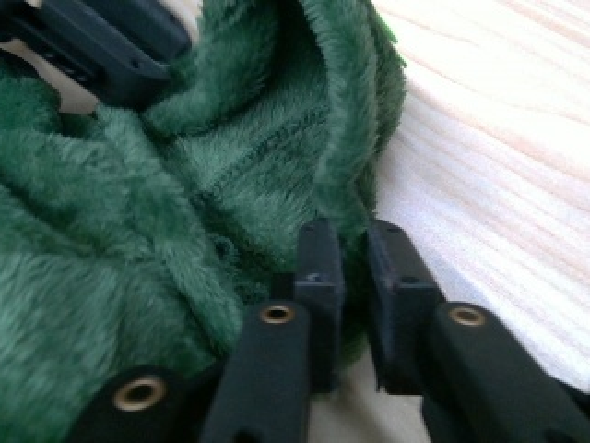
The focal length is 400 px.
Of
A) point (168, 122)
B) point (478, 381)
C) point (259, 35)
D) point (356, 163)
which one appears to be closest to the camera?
point (478, 381)

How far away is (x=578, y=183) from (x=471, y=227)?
1.55 inches

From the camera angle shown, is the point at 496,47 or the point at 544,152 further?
the point at 496,47

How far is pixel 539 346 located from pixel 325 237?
0.07 m

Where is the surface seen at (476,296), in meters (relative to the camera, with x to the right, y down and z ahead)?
(0.055, 0.023, 0.120)

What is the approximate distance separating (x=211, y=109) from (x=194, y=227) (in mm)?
45

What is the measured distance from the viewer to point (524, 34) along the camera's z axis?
0.16 metres

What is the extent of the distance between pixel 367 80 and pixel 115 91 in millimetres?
85

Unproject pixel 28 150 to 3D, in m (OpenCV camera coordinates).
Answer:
(-0.073, -0.020, 0.112)

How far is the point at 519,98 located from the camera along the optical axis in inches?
5.76

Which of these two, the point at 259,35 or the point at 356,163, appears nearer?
the point at 356,163

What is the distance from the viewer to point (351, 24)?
0.09 meters

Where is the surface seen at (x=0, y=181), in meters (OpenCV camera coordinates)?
(-0.075, -0.010, 0.104)

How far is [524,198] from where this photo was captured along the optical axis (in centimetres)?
13.0

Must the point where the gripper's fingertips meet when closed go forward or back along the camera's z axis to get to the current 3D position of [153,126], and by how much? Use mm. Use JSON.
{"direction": "forward", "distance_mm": 26}

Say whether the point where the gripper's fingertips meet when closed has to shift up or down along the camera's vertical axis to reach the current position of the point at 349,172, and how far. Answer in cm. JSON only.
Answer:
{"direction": "up", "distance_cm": 1.8}

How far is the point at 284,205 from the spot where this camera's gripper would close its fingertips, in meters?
0.02

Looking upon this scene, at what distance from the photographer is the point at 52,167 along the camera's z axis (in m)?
0.11

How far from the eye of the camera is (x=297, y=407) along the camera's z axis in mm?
50

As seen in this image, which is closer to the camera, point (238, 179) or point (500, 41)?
point (238, 179)

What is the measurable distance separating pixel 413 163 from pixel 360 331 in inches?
2.85

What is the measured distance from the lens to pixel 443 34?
165mm

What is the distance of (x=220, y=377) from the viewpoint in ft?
0.21

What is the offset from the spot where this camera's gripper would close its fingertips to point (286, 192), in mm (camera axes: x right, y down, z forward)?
(-15, -15, 5)

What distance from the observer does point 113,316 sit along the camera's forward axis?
0.289 ft

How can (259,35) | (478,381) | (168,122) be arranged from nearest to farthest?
(478,381), (259,35), (168,122)

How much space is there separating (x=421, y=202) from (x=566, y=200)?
47mm
